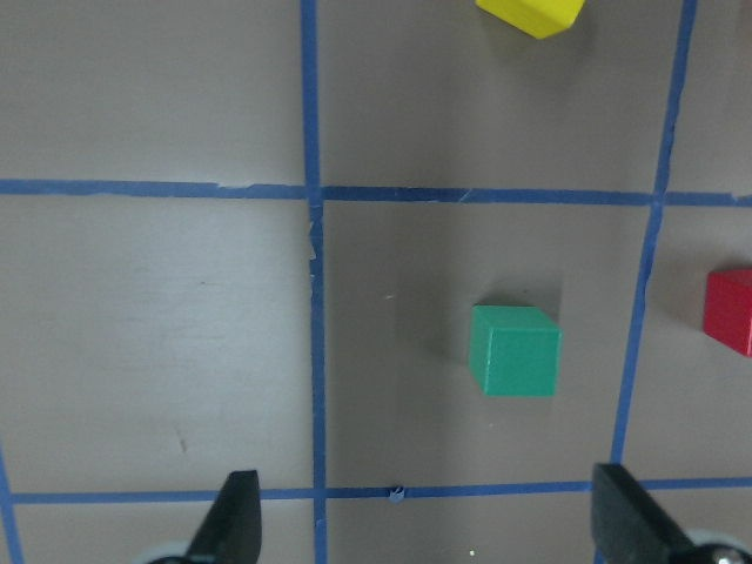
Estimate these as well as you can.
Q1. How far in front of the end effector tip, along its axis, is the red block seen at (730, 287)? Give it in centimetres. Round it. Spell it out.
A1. twenty-three centimetres

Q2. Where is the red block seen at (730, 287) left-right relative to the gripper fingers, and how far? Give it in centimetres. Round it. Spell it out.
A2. twenty-four centimetres to the right

